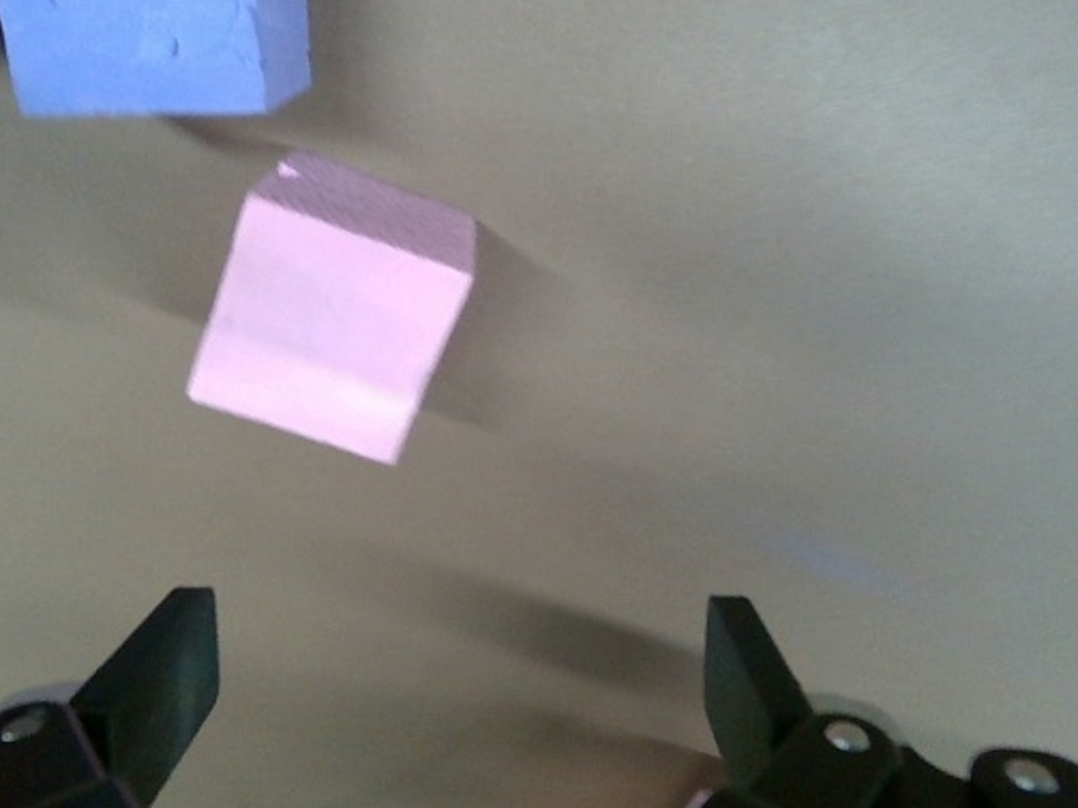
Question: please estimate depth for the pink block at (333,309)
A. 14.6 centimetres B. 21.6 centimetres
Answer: B. 21.6 centimetres

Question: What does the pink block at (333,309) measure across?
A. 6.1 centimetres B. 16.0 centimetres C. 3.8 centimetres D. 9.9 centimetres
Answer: A. 6.1 centimetres

